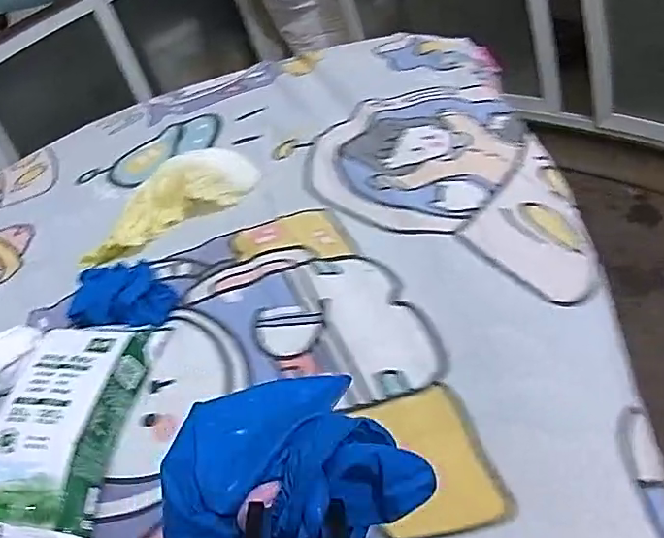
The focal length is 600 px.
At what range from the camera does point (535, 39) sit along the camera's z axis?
125.4 centimetres

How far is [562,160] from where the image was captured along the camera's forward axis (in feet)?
4.569

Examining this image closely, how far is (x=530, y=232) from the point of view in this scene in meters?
0.342

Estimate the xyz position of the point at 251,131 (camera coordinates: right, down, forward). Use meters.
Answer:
(-0.076, -0.136, 0.569)

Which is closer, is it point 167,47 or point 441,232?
point 441,232

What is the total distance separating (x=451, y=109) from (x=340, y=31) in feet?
4.449

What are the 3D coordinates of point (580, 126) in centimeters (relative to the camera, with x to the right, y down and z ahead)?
(57.3, -34.6, 128.0)

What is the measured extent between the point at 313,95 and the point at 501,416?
1.459 ft

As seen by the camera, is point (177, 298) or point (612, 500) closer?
point (612, 500)

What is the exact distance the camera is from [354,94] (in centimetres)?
57.1

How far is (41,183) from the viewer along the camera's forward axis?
0.657 meters

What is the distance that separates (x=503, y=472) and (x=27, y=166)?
29.58 inches

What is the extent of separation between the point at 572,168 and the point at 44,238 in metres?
1.244

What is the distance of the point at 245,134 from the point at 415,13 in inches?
42.86

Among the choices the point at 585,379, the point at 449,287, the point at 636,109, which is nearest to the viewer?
the point at 585,379

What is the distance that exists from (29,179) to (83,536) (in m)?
0.595

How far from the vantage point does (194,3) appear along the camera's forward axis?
1761mm

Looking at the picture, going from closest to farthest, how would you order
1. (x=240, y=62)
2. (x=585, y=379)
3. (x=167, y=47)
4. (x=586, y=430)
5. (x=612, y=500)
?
(x=612, y=500), (x=586, y=430), (x=585, y=379), (x=167, y=47), (x=240, y=62)

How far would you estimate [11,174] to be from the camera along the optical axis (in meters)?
0.740

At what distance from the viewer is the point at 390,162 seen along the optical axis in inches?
17.04

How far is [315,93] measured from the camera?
600mm

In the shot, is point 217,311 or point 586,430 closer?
point 586,430

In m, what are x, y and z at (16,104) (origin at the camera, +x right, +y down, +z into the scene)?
(-0.846, -0.485, 1.434)
